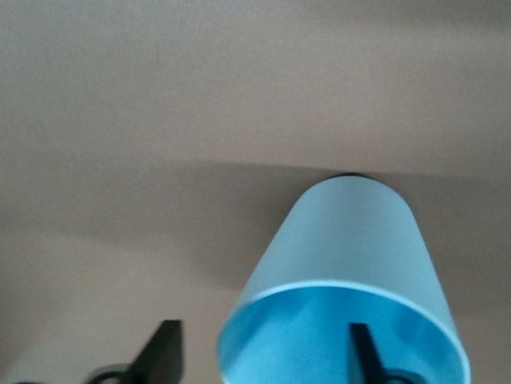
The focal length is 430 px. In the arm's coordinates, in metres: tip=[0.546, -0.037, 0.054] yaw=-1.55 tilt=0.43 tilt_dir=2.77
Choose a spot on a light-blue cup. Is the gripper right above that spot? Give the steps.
Light-blue cup: at (346, 261)
Spot straight below the gripper: (264, 357)
Offset right in the image ≈ 0.030 m
Offset up in the image ≈ 0.058 m
Image right, in the arm's axes = (cos(yaw), sin(yaw)) = (cos(-1.55), sin(-1.55)) = (0.021, -1.000)
Image up, in the arm's axes = (-sin(yaw), cos(yaw)) = (1.000, 0.021)
Move = offset right × image right + offset up × image up = 0.030 × (0.021, -1.000) + 0.058 × (1.000, 0.021) = (0.059, -0.029) m
Target = tip + move = (0.546, -0.037) + (0.059, -0.029) = (0.605, -0.066) m
Length of the move = √(0.059² + (-0.029)²) = 0.066 m
Lined up (within 0.02 m)? 0.066 ≥ 0.02, so no
